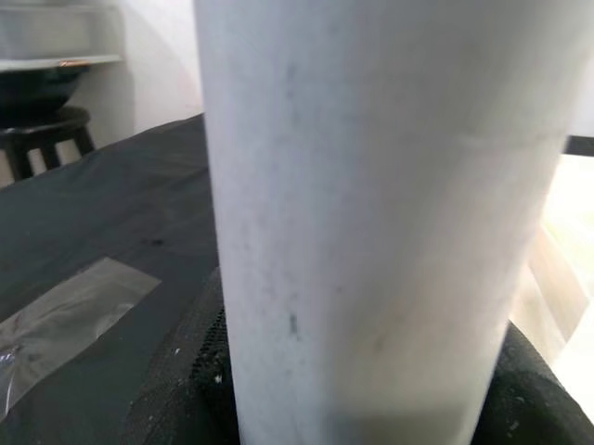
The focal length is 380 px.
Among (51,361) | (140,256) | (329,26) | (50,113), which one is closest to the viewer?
(329,26)

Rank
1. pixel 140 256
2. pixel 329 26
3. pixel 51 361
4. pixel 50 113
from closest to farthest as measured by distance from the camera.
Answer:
1. pixel 329 26
2. pixel 51 361
3. pixel 140 256
4. pixel 50 113

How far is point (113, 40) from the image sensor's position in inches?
33.80

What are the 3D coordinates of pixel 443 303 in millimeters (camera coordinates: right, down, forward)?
(20, 12, 53)

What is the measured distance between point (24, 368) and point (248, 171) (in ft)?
0.686

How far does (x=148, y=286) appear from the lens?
0.243 meters

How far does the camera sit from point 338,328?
2.15 inches

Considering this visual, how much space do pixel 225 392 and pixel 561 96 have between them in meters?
0.063

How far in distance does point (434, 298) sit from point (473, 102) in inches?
1.04

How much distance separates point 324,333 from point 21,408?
0.188 m

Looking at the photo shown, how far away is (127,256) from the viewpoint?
0.268m

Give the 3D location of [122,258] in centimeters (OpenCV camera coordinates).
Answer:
(-12.4, 2.8, 26.5)

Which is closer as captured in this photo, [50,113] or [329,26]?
[329,26]

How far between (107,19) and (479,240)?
1021 mm

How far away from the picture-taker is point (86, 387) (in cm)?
18.2

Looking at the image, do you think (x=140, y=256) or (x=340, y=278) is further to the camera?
(x=140, y=256)

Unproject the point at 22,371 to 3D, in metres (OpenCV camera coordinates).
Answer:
(-0.138, 0.076, 0.188)

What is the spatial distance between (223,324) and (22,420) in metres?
0.164

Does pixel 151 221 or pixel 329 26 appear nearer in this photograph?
pixel 329 26

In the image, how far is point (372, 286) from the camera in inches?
2.03

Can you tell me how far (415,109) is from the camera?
0.140ft

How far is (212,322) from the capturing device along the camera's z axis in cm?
6.7

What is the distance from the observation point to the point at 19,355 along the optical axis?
0.642 ft
